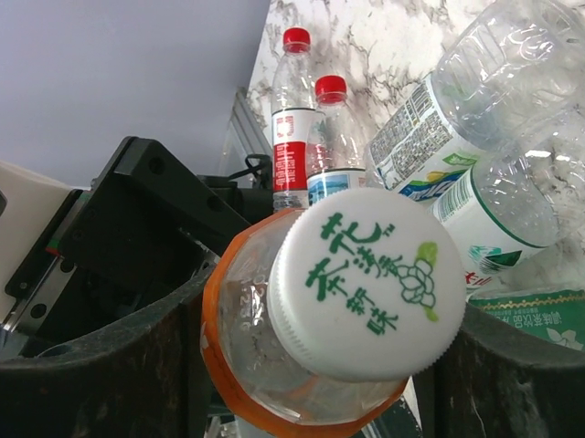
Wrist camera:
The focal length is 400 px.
Comparing the point at (x=238, y=252) with the point at (x=505, y=67), the object at greater depth is the point at (x=505, y=67).
Along the camera's viewing axis, the point at (x=540, y=309) is eighteen centimetres out.
Measured point to point, the point at (x=238, y=252) and the point at (x=170, y=265) are eleven centimetres apart.
The point at (x=170, y=265) is at a depth of twenty centimetres.
